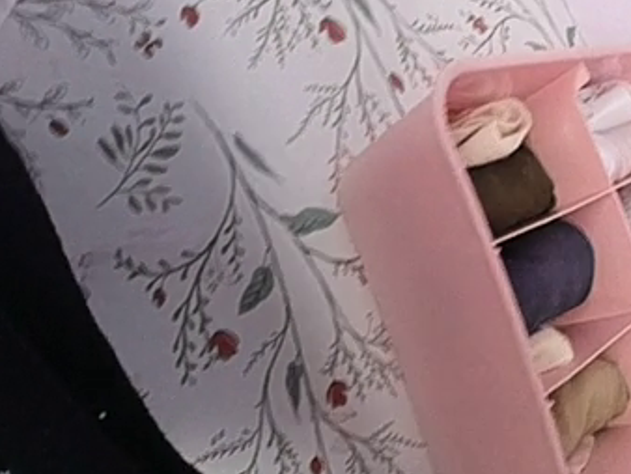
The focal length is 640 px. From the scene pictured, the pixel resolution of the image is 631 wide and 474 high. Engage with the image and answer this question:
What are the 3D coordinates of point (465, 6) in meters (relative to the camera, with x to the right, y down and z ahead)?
(0.094, -0.140, 0.366)

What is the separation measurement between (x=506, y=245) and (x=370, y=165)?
64mm

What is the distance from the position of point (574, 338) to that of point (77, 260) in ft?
0.695

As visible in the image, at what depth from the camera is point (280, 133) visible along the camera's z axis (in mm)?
273

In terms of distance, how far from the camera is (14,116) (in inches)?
8.52

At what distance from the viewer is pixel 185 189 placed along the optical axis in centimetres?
24.4

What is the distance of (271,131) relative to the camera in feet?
0.889

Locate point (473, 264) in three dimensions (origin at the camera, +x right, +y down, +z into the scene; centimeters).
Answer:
(5.3, 0.9, 20.9)

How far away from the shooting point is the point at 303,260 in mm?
262

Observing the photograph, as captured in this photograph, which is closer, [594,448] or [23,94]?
[23,94]

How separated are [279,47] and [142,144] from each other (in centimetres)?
8.6

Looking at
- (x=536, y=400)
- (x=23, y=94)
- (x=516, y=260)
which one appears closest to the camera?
(x=536, y=400)

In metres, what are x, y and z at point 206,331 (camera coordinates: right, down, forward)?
(-0.041, 0.035, 0.234)

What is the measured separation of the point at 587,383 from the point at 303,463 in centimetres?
14.0

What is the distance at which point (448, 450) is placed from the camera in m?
0.252

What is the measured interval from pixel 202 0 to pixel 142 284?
0.439 feet

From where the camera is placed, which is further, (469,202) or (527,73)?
(527,73)

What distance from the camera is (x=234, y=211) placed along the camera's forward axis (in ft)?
0.827

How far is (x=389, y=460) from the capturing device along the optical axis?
0.849ft

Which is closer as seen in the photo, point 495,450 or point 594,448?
point 495,450

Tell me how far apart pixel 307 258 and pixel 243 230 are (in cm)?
3.0

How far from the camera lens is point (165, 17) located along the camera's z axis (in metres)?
0.260

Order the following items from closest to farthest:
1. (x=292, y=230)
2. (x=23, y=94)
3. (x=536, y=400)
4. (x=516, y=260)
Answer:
(x=536, y=400), (x=23, y=94), (x=516, y=260), (x=292, y=230)
